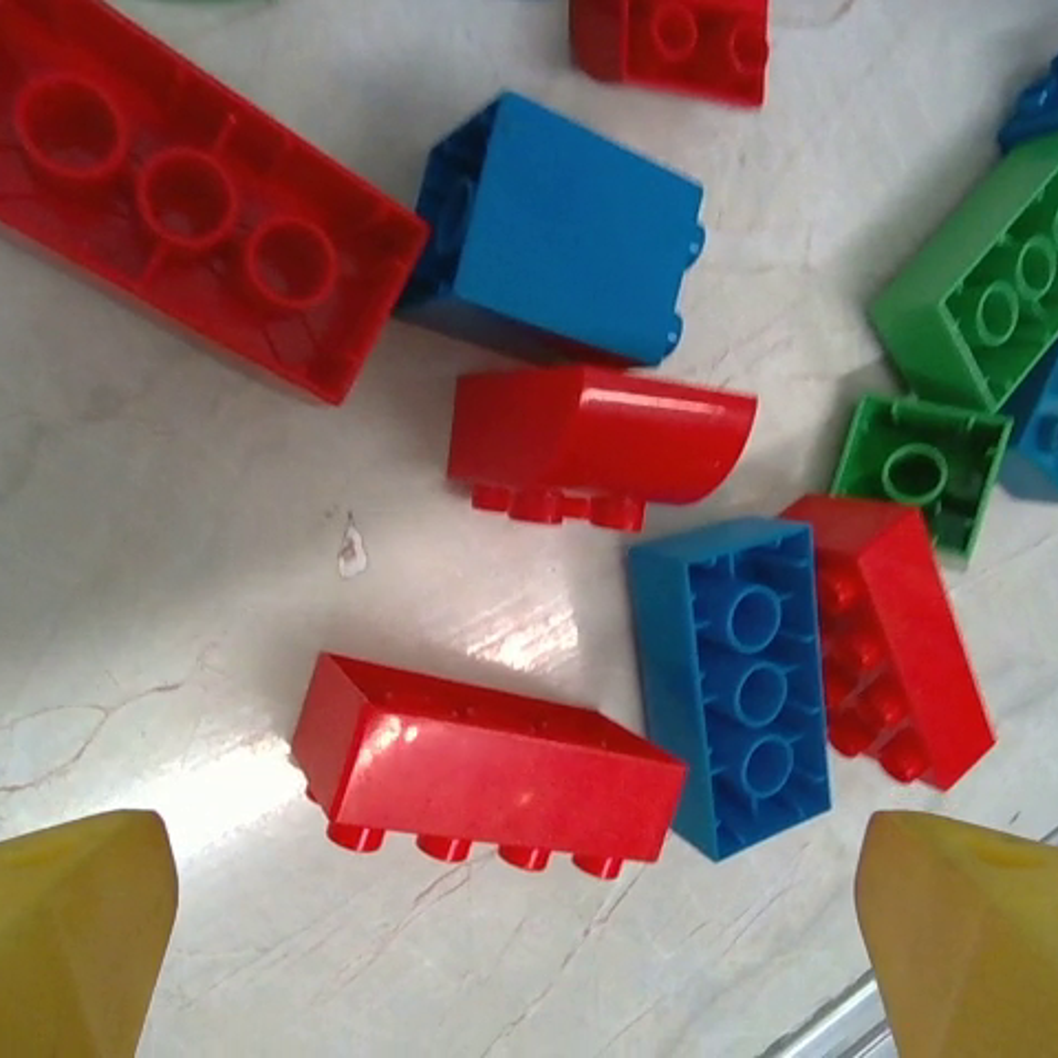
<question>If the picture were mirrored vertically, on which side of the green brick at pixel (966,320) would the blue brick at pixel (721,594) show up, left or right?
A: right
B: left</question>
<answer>B</answer>
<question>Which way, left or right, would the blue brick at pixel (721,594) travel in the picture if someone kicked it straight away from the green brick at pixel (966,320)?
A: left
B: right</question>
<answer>A</answer>
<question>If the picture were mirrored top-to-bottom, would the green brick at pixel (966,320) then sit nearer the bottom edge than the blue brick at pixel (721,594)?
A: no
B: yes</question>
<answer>B</answer>
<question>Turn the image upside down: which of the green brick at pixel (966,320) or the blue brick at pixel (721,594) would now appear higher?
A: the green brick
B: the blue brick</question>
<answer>B</answer>
